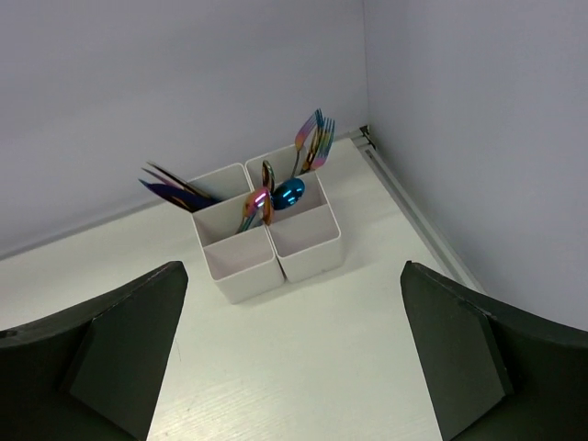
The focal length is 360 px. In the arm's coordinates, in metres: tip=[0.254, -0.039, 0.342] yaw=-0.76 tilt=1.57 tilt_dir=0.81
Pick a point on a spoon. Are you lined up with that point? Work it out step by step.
Spoon: at (288, 192)
Going straight down, the gripper lands at: (353, 434)
Offset right in the picture ~ -0.049 m
Offset up in the picture ~ 0.262 m
Picture right, in the arm's axes = (cos(yaw), sin(yaw)) = (cos(-0.76), sin(-0.76)) = (0.725, -0.689)
Picture up, in the arm's axes = (-sin(yaw), cos(yaw)) = (0.689, 0.725)
Move = offset right * picture right + offset up * picture up = -0.049 * (0.725, -0.689) + 0.262 * (0.689, 0.725) = (0.145, 0.224) m
Goal = tip + move = (0.254, -0.039) + (0.145, 0.224) = (0.399, 0.185) m
Length of the move = sqrt(0.145**2 + 0.224**2) = 0.267 m
Lined up (within 0.02 m)? 0.267 >= 0.02, so no
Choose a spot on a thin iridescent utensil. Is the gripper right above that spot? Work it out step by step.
Thin iridescent utensil: at (305, 130)
Going straight down, the gripper lands at: (353, 434)
Offset right in the picture ~ -0.020 m
Offset up in the picture ~ 0.355 m
Picture right, in the arm's axes = (cos(yaw), sin(yaw)) = (cos(-0.76), sin(-0.76)) = (0.725, -0.689)
Picture up, in the arm's axes = (-sin(yaw), cos(yaw)) = (0.689, 0.725)
Move = offset right * picture right + offset up * picture up = -0.020 * (0.725, -0.689) + 0.355 * (0.689, 0.725) = (0.230, 0.271) m
Goal = tip + move = (0.254, -0.039) + (0.230, 0.271) = (0.484, 0.232) m
Length of the move = sqrt(0.230**2 + 0.271**2) = 0.355 m
Lined up (within 0.02 m)? 0.355 >= 0.02, so no
